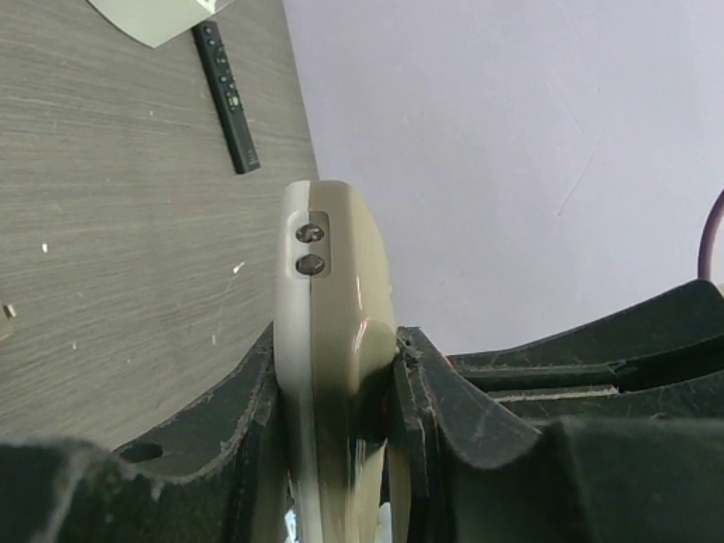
Measured from the camera, the spot at pixel (554, 112) sits behind the spot at pixel (256, 355) by 677mm.
The z-distance from the camera to the spot at pixel (249, 128) is 662mm.
The spot at pixel (51, 406) is at a depth of 347mm.
In camera coordinates, the spot at pixel (640, 320) has a depth of 199mm.
